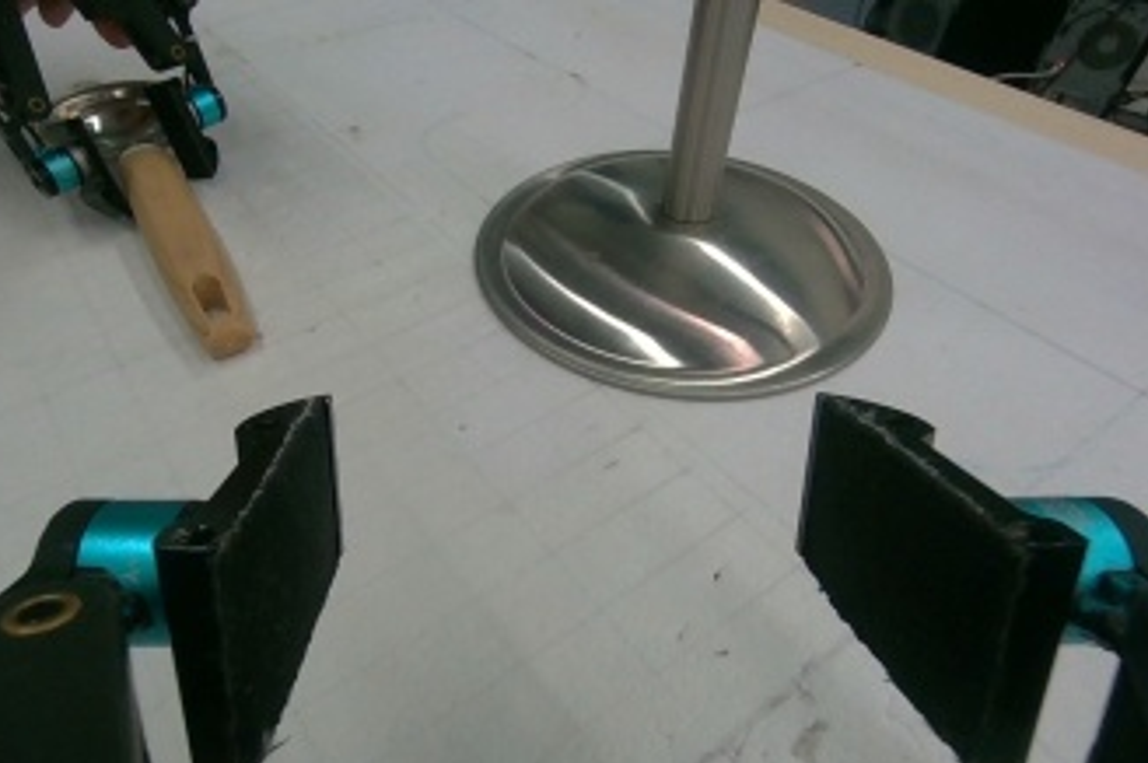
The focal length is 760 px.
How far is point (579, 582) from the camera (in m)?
0.187
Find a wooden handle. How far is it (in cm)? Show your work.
Pixel: (190, 257)
Endpoints: (160, 262), (216, 234)
Size in pixels = sqrt((216 - 160)**2 + (262 - 234)**2) = 63 px
True size ~ 2.2 cm
Depth = focal length * true size / size in pixels = 760 * 2.2 / 63 = 26.5 cm
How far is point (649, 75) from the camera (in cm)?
38.5
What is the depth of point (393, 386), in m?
0.236
